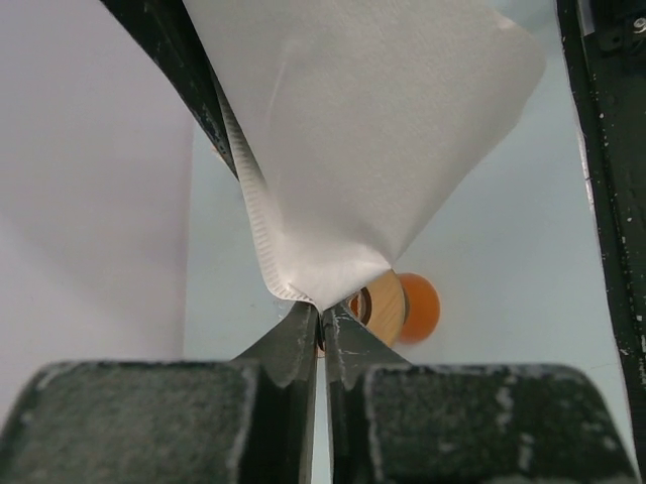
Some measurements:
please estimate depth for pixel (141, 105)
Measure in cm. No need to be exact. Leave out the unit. 80
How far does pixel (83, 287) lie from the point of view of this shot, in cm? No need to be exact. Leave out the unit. 66
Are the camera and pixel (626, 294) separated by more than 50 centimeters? No
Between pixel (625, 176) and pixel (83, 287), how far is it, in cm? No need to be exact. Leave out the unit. 77
